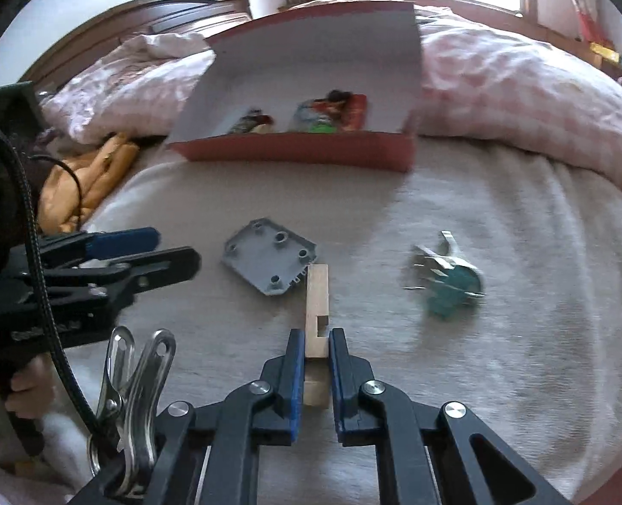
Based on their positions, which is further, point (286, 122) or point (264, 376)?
point (286, 122)

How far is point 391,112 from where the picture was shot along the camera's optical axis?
227 mm

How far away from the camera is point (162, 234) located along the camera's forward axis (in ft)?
0.72

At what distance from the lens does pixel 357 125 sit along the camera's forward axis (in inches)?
8.92

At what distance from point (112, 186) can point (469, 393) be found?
0.55m

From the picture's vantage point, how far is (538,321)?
0.341ft

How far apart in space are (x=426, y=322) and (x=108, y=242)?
0.21 metres

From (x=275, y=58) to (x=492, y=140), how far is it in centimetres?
29.0

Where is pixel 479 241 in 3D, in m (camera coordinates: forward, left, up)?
(0.148, -0.111, 0.009)

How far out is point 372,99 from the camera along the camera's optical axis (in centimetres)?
23.8

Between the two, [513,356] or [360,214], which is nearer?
[513,356]

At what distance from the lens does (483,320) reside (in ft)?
0.38

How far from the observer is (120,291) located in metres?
0.09

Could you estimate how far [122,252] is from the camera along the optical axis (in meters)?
0.16

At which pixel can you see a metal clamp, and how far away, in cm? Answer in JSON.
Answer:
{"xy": [445, 282], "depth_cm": 11.9}

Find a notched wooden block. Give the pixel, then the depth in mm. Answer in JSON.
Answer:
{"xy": [317, 301], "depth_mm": 129}

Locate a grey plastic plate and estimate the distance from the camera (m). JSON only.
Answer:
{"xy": [272, 258], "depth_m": 0.165}

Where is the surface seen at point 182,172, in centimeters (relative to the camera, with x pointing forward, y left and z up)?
(29.4, 16.2, 10.3)

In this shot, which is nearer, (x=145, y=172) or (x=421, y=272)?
(x=421, y=272)

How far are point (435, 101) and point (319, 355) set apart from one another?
0.853 feet
